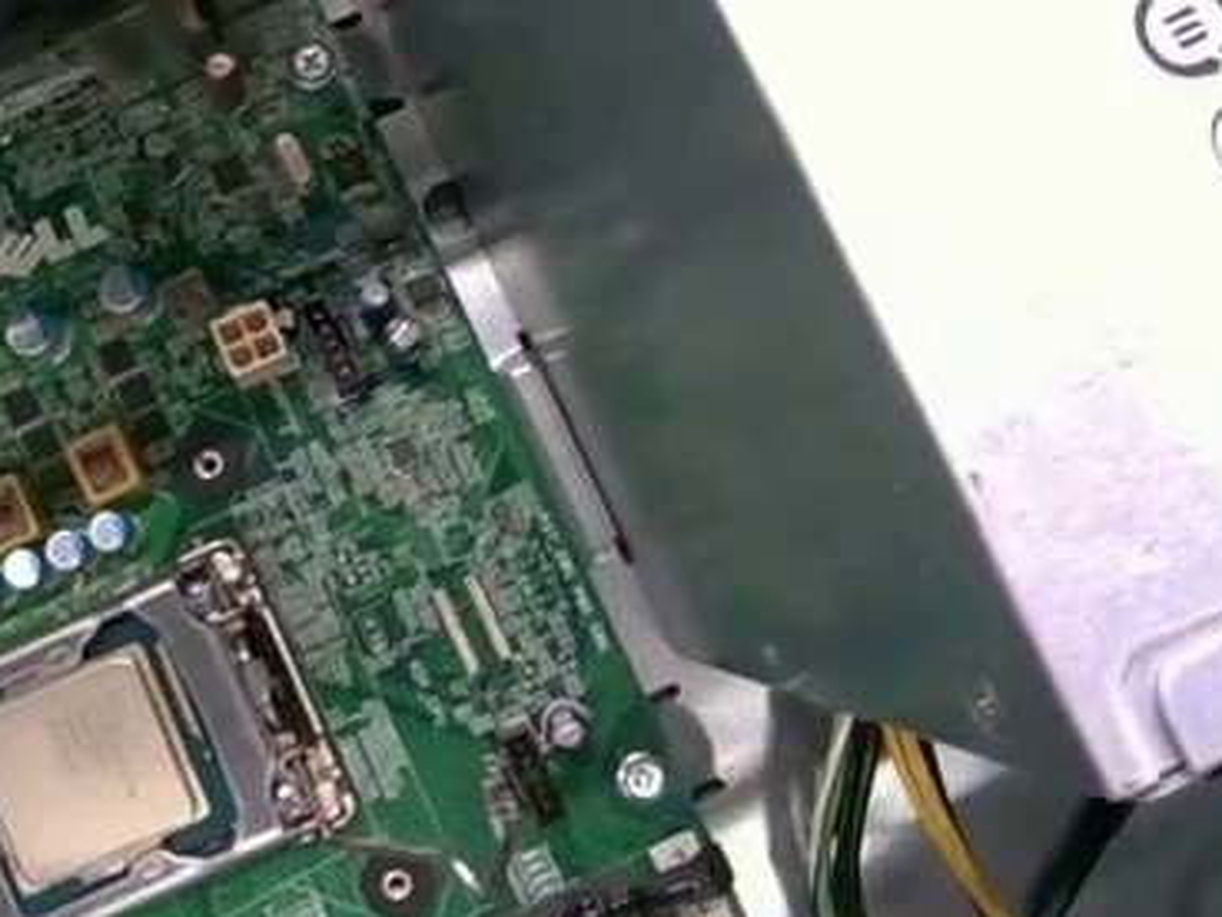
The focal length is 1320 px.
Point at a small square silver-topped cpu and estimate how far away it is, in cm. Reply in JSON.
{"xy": [81, 765], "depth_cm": 20.9}
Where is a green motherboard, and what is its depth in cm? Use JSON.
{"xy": [74, 616], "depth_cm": 21.4}
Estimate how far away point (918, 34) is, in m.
0.082
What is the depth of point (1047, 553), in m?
0.079
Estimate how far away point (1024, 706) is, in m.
0.084
